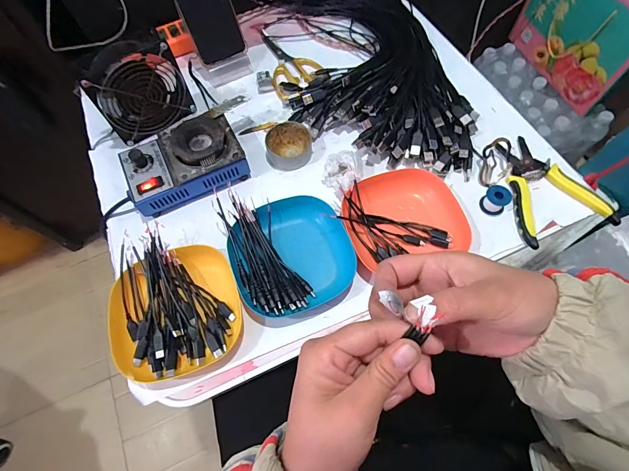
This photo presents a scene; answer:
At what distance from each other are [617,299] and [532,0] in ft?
3.197

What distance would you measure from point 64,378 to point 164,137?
2.608ft

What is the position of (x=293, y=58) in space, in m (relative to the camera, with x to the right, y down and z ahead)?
(-0.034, -0.291, 0.575)

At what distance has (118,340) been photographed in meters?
0.372

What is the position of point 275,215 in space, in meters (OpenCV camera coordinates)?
(-0.049, -0.025, 0.439)

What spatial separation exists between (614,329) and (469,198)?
269mm

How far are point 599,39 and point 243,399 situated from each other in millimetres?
996

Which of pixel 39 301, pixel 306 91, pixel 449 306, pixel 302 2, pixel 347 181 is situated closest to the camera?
pixel 449 306

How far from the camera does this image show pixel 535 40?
89.6cm

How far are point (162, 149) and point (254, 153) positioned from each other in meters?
0.123

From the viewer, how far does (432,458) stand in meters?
0.375

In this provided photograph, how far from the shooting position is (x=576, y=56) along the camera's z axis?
81.6cm

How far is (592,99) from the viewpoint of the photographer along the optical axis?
2.696 ft

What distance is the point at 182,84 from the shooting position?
1.654 ft

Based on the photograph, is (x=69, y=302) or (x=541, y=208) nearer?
(x=541, y=208)

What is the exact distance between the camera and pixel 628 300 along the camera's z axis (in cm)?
21.9

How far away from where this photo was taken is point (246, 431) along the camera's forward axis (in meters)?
0.407

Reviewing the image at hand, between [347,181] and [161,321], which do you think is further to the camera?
[347,181]

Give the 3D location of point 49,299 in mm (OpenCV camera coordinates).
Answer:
(-727, 177, 956)

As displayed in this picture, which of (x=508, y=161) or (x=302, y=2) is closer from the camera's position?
(x=508, y=161)

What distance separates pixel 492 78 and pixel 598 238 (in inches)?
25.07

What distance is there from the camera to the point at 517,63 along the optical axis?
942mm

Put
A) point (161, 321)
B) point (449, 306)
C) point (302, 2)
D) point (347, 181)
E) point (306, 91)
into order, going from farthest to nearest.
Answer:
point (302, 2), point (306, 91), point (347, 181), point (161, 321), point (449, 306)
